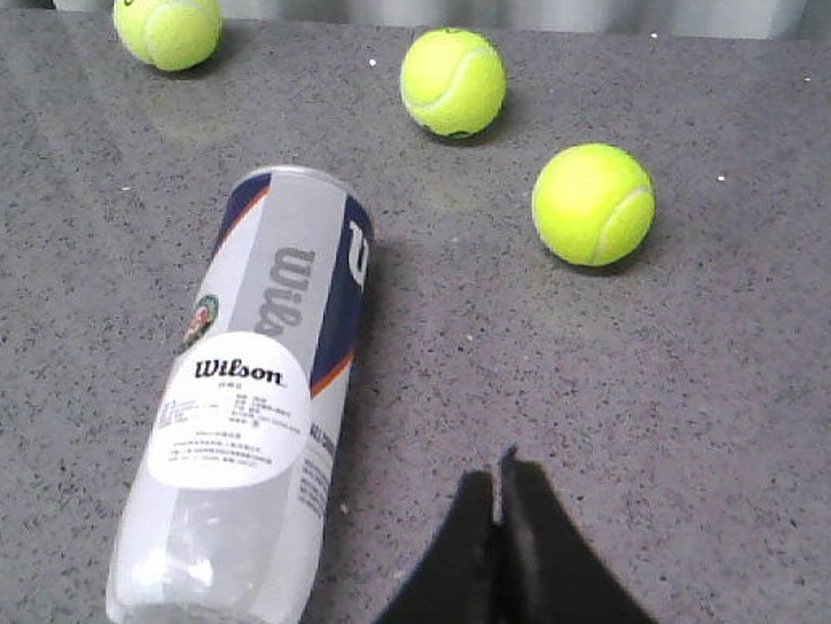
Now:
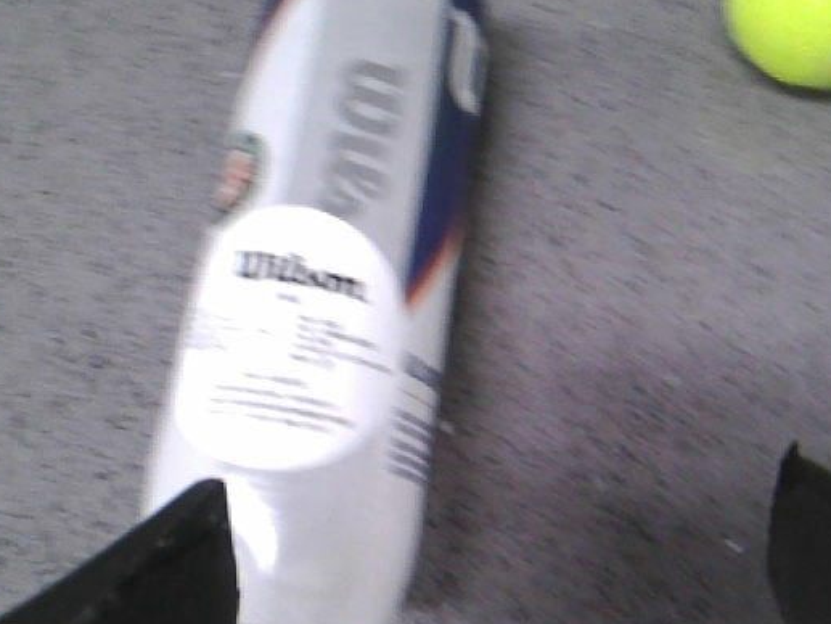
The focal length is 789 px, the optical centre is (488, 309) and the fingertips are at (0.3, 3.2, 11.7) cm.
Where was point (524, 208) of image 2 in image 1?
[403, 354]
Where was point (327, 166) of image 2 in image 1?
[262, 308]
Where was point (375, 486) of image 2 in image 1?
[287, 505]
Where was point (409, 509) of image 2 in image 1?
[311, 531]
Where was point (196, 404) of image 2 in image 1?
[162, 456]
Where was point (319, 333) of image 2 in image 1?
[250, 405]
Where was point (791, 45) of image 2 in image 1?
[574, 238]
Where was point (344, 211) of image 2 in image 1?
[272, 333]
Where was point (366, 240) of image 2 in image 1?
[285, 349]
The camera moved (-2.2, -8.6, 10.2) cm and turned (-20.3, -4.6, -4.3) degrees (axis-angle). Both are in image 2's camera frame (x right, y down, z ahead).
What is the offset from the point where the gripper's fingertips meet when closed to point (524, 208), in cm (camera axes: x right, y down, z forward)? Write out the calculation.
In image 1: (403, 354)
Lens distortion: small
With the camera's turn undone = (403, 354) rotated by (20.3, 4.6, 4.3) degrees = (473, 63)
Disparity in y = 63 - 208 = -145 px
Pixels from centre = 63 - 309 = -246 px
Depth = (focal length × move down - pixels from centre × move ahead) / disparity = (789 × (-8.6) - (-246) × 10.2) / (-145) = (-6785.4 - (-2509.2)) / (-145) = -4276.2 / (-145) = 29.5 cm
Right of the camera = (x - centre x) × depth / focal length = (524 - 488) × 29.5 / 789 = 1.3 cm
Down from the camera = (y - centre y) × depth / focal length = (208 - 309) × 29.5 / 789 = -3.8 cm
From the fingertips = (right, down, depth) - fingertips = (1.3, -3.8, 29.5) - (0.3, 3.2, 11.7) = (1.0, -7.0, 17.8) cm
Between the fingers? no
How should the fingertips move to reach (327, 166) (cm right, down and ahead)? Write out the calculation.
In image 1: (262, 308)
Lens distortion: small
With the camera's turn undone = (262, 308) rotated by (20.3, 4.6, 4.3) degrees = (328, 3)
Disparity in y = 3 - 166 = -163 px
Pixels from centre = 3 - 309 = -306 px
Depth = (focal length × move down - pixels from centre × move ahead) / disparity = (789 × (-8.6) - (-306) × 10.2) / (-163) = (-6785.4 - (-3121.2)) / (-163) = -3664.2 / (-163) = 22.5 cm
Right of the camera = (x - centre x) × depth / focal length = (327 - 488) × 22.5 / 789 = -4.6 cm
Down from the camera = (y - centre y) × depth / focal length = (166 - 309) × 22.5 / 789 = -4.1 cm
From the fingertips = (right, down, depth) - fingertips = (-4.6, -4.1, 22.5) - (0.3, 3.2, 11.7) = (-4.9, -7.3, 10.8) cm
Between the fingers? no
